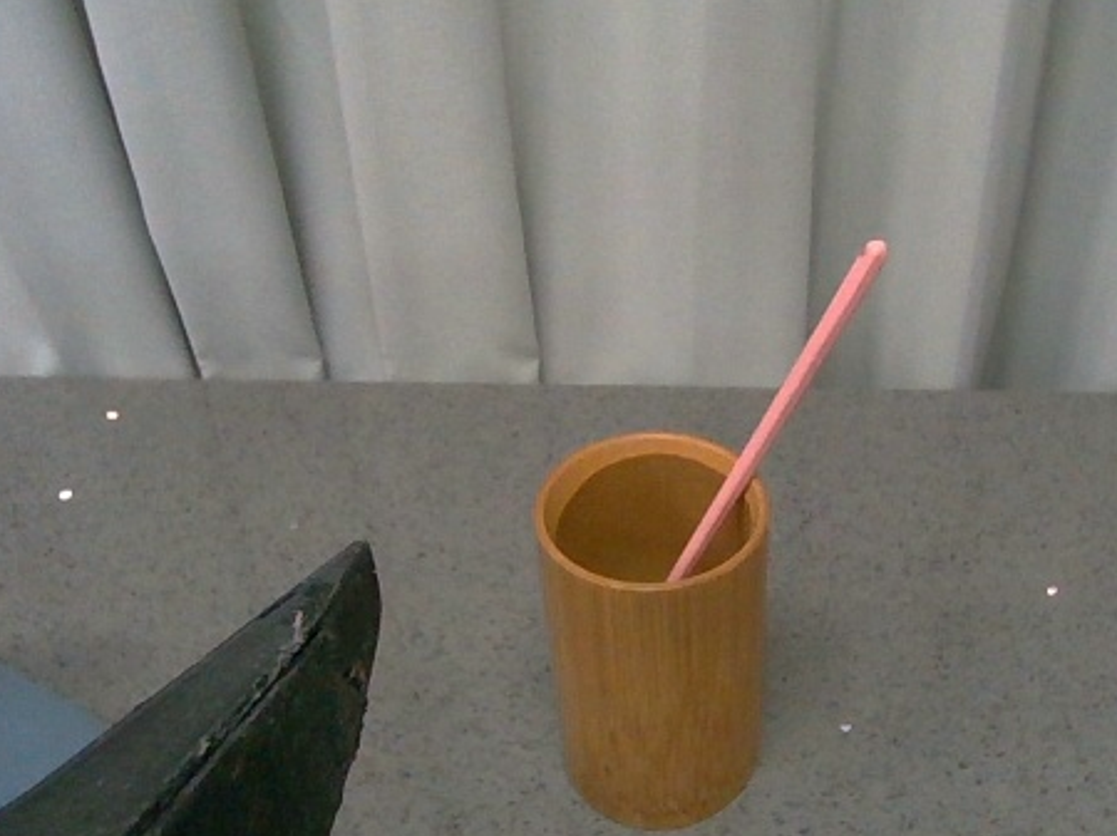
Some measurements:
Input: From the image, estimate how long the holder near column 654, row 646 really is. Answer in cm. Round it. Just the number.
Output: 15
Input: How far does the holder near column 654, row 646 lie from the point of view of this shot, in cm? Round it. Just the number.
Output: 33
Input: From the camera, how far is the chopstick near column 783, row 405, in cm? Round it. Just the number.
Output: 34
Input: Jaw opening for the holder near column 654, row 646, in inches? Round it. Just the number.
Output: 3
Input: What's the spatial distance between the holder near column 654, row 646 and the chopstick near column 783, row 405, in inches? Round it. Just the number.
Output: 4
